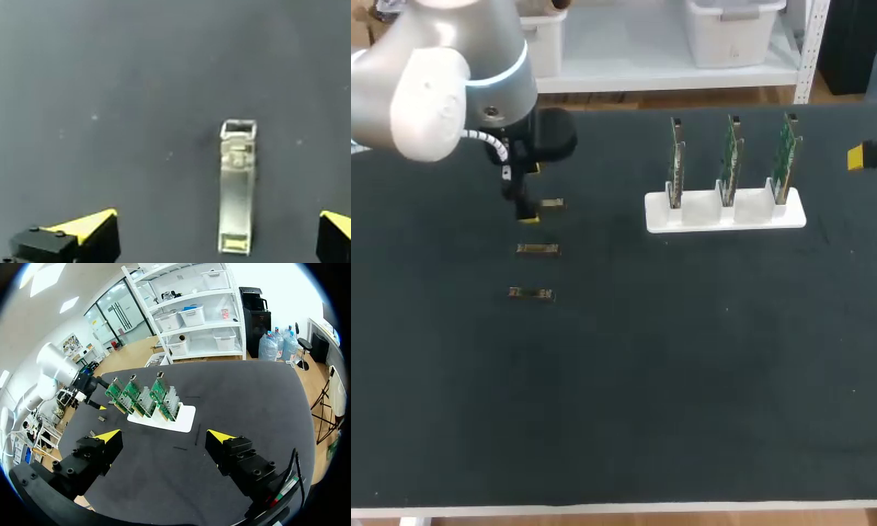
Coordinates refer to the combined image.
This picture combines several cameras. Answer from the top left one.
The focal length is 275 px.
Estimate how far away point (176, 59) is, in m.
0.14
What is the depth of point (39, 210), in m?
0.15
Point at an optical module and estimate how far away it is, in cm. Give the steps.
Position in the image: (236, 185)
Edges: (219, 186), (254, 186)
Size in the image = 254 - 219 = 35 px
Physical size ≈ 1.5 cm
Depth = focal length * physical size / size in the image = 275 * 1.5 / 35 = 11.8 cm
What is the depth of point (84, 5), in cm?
15.2
